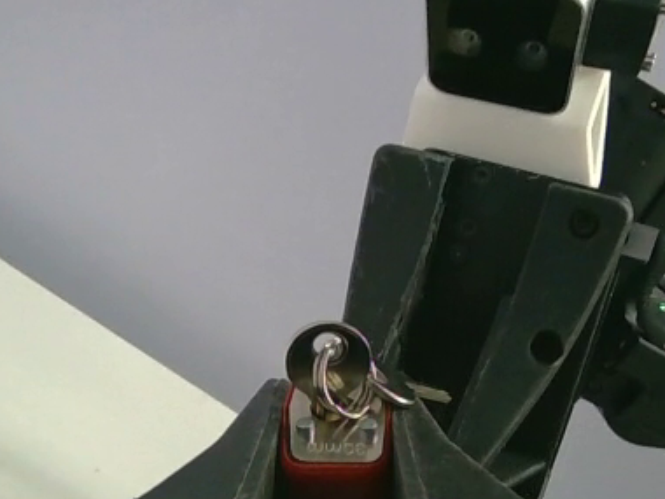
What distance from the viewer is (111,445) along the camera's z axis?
50.0cm

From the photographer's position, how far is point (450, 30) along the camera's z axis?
18.9cm

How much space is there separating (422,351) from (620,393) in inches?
4.33

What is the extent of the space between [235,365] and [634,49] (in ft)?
1.852

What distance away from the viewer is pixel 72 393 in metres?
0.522

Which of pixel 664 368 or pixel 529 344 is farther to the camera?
pixel 664 368

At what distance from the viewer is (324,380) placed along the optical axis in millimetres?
111

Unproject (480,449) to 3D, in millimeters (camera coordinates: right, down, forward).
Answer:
(35, 48, 158)

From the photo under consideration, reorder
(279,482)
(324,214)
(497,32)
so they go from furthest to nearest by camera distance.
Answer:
(324,214) > (497,32) > (279,482)

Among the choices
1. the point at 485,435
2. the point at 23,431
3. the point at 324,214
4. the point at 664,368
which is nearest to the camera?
the point at 485,435

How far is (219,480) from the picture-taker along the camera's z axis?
0.090 meters

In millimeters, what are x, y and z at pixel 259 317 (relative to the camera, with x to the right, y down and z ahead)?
(-72, 68, 675)

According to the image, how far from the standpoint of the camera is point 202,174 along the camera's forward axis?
25.24 inches

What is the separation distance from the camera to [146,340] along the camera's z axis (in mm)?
688

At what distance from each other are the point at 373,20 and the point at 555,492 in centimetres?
51.6

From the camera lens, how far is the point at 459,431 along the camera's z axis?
0.526ft

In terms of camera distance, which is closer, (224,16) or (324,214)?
(224,16)

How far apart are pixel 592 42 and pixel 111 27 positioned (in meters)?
0.519

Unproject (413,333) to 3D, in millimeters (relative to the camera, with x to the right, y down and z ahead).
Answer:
(24, 25, 199)

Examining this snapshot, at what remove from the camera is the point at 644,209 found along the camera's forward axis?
25.4 cm

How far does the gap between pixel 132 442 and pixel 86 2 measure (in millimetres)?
374

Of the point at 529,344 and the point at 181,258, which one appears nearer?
the point at 529,344

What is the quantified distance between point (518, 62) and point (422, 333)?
8.0 centimetres
